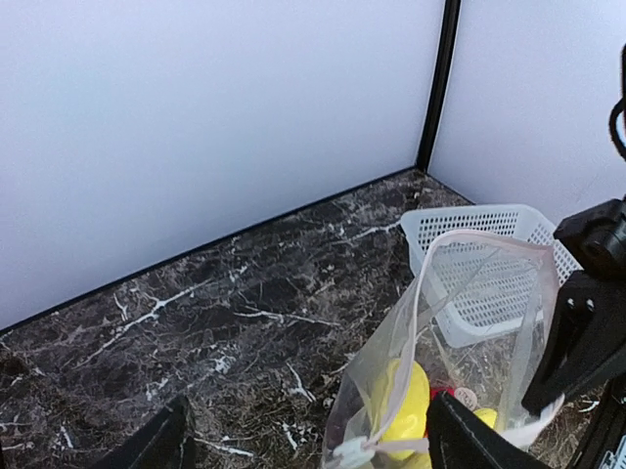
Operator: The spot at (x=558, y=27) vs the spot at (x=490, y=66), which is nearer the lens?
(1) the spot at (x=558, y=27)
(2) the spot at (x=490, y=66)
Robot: 1
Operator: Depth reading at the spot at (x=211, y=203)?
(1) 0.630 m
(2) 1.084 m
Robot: 1
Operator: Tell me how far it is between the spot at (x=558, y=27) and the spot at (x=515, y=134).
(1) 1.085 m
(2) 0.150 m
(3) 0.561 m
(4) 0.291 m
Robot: 4
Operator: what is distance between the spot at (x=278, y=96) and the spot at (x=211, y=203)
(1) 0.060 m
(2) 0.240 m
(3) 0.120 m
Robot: 2
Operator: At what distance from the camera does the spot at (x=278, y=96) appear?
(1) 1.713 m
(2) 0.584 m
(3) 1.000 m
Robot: 2
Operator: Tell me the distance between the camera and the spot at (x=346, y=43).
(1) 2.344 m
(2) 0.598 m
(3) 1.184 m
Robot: 2
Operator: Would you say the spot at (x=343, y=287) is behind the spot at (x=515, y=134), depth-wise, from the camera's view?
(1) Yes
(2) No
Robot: 2
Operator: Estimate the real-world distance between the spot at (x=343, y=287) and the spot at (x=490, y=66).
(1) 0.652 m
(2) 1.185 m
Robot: 1
